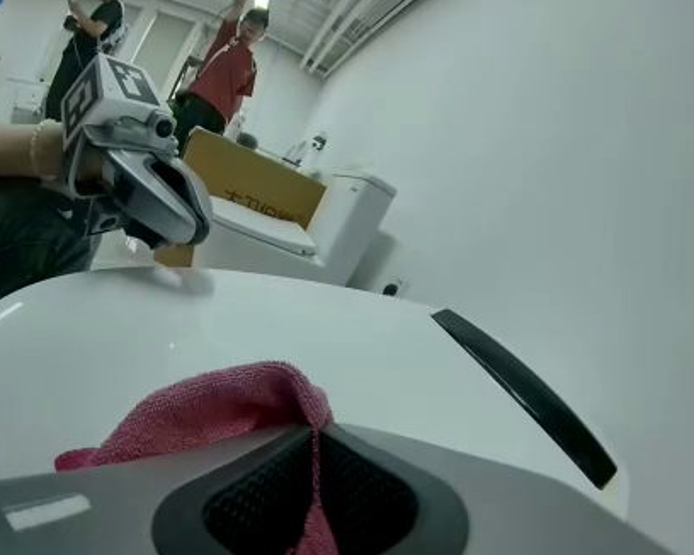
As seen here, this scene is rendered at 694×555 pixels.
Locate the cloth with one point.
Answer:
(206, 412)

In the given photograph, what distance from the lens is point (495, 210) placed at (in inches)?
24.78

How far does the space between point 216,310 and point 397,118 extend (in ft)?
4.74

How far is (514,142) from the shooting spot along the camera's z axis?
0.63 meters

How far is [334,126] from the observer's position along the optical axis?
89.99 inches

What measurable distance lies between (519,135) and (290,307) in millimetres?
785

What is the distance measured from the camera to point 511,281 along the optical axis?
537mm

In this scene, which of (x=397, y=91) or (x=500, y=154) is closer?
(x=500, y=154)

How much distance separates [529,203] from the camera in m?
0.55

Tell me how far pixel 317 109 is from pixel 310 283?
3.90 metres

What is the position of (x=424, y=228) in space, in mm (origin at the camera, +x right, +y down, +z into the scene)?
(257, -160, 839)

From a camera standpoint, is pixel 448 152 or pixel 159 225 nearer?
pixel 159 225

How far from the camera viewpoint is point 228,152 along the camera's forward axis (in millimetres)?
986

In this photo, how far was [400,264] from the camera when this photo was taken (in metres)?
0.88

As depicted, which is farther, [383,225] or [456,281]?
[383,225]

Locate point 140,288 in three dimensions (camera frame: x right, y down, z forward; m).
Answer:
(-0.169, 0.007, 0.172)

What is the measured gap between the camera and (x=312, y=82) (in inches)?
145.02

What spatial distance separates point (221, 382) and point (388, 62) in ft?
7.82
